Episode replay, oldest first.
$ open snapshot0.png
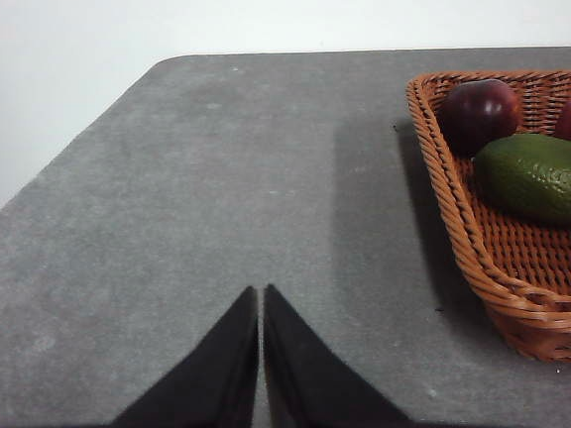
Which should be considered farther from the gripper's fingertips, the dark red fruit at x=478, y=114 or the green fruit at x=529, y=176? The dark red fruit
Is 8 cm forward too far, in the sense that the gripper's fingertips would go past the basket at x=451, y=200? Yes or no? No
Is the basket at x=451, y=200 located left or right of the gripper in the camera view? Right
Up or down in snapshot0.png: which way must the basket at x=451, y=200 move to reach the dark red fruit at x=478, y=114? Up
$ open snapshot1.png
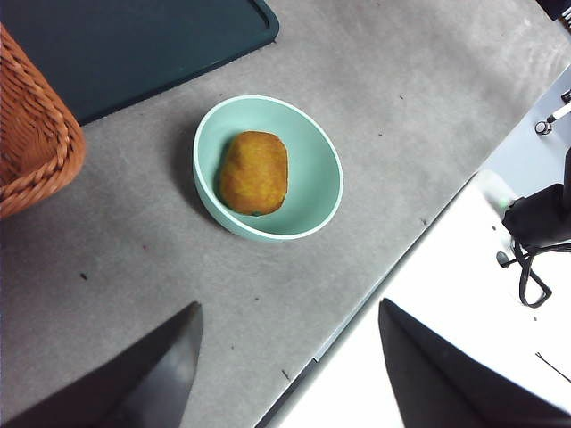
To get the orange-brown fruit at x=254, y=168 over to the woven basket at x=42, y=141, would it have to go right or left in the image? Left
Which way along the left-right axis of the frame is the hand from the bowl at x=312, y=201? Left
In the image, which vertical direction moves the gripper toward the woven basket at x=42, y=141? Up
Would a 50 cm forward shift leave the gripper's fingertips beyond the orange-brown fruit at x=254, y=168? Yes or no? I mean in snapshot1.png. Yes
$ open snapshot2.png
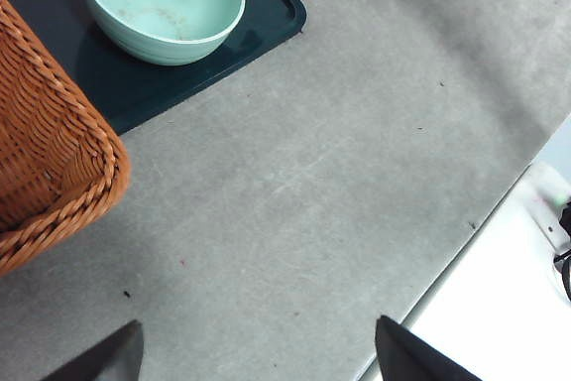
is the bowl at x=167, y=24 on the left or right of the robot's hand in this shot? Left
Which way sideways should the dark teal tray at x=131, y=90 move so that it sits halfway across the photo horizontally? Right
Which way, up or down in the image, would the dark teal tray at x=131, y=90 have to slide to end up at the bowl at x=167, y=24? Up
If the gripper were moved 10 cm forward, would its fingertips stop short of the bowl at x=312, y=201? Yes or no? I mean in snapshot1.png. Yes
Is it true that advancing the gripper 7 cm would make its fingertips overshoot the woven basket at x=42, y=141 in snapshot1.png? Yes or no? No
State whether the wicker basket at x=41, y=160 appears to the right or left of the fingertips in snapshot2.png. Left
